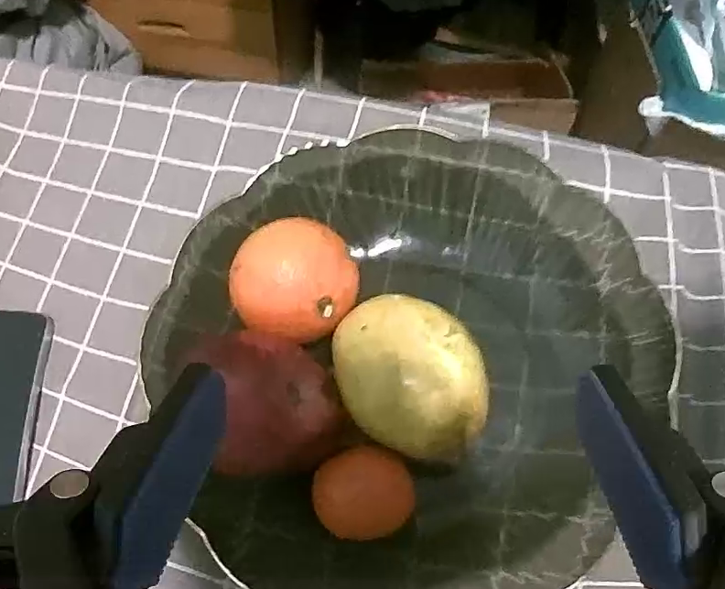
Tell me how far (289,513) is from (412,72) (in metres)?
0.634

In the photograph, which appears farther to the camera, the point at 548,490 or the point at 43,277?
the point at 43,277

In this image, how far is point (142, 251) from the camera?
1.052 ft

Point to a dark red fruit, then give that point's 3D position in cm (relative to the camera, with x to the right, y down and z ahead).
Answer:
[269,413], at (-3.7, 4.8, 21.8)

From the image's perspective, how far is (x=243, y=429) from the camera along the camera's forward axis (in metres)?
0.215

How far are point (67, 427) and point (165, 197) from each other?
15.2cm

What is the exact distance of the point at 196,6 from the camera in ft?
2.309

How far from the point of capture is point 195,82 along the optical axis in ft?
1.158

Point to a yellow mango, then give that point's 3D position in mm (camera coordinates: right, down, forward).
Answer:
(410,376), at (19, 34, 226)

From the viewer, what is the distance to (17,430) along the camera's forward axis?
0.259m

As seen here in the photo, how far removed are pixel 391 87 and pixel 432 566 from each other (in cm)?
64.2

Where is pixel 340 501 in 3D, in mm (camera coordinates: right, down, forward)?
(-10, 86, 223)

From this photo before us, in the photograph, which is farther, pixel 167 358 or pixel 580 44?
pixel 580 44

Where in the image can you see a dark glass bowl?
[539, 234]

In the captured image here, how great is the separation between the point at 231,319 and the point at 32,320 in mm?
133

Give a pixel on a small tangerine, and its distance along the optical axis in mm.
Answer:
(362, 493), 224 mm

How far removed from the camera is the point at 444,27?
2.556ft

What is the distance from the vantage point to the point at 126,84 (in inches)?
13.57

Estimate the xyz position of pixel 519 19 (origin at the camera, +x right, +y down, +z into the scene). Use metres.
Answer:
(0.245, -0.427, 0.780)

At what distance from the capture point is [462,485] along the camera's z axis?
0.259 meters

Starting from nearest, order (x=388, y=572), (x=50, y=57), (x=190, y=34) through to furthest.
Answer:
(x=388, y=572) < (x=50, y=57) < (x=190, y=34)
